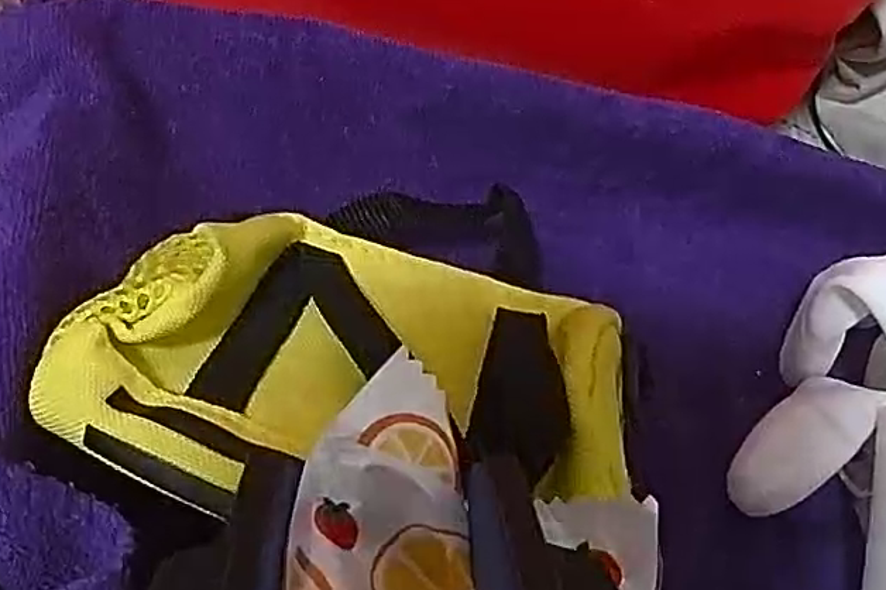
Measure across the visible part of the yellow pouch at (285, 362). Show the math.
Actual span ~ 10.6 cm
Endpoints: (33, 373), (621, 348)
Span in the image = sqrt((621 - 33)**2 + (373 - 348)**2) = 589 px
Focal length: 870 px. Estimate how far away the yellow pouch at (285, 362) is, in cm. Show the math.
Depth = focal length * actual span / span in the image = 870 * 10.6 / 589 = 15.7 cm
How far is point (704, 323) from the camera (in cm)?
23.6
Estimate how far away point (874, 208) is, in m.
0.259
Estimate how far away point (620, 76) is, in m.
0.260
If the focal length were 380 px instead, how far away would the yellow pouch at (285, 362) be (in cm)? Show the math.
Depth = focal length * actual span / span in the image = 380 * 10.6 / 589 = 6.8 cm
